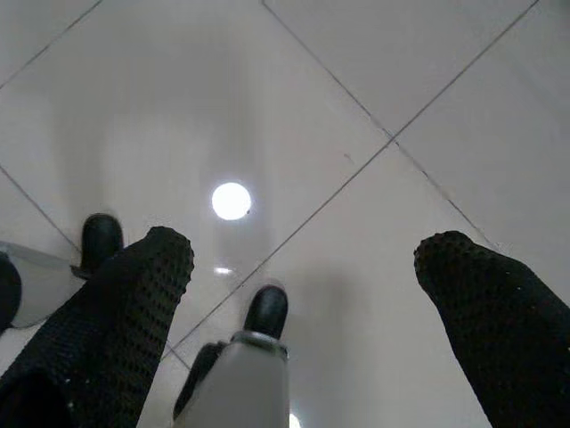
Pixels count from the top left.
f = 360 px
From where this photo was taken, how far away is the spot at (320,189)?
A: 131.9 cm
B: 93.4 cm
C: 66.2 cm
D: 186.3 cm
Answer: C: 66.2 cm
Please tell me the depth of the spot at (191,190) as seen from the camera.
A: 65.6 cm
B: 46.0 cm
Answer: A: 65.6 cm
For this image, is the spot at (393,93) less than 30 cm away from the camera?
A: No
B: Yes
Answer: A: No
